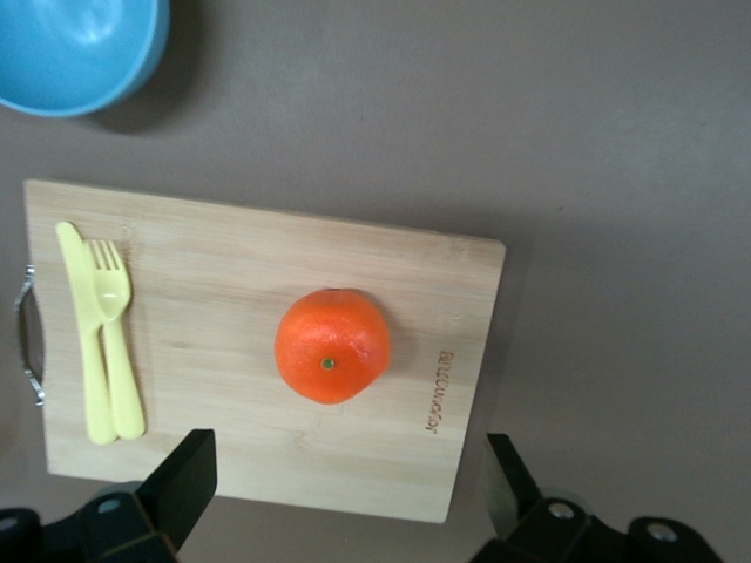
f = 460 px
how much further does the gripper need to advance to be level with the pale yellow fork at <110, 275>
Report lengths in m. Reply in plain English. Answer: The approach-axis offset between the TCP and the pale yellow fork at <110, 275> is 0.159 meters.
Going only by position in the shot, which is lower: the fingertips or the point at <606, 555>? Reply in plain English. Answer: The point at <606, 555> is lower in the shot.
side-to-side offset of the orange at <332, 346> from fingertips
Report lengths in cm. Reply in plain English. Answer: The horizontal offset in the image from the tool tip to the orange at <332, 346> is 1.8 centimeters to the left.
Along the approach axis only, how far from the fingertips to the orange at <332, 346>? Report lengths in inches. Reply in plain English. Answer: Looking down the gripper's axis, the fingertips are behind the orange at <332, 346> by 4.5 inches.
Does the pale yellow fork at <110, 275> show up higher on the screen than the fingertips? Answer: Yes.
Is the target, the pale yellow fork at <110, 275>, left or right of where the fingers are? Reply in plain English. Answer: Horizontally, the pale yellow fork at <110, 275> is offset from the gripper to the left.
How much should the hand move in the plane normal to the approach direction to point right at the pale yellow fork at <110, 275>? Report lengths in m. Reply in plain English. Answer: In the end effector's frame, pointing the fingers straight at the pale yellow fork at <110, 275> calls for a shift of 0.179 meters to the left and 0.057 meters up.
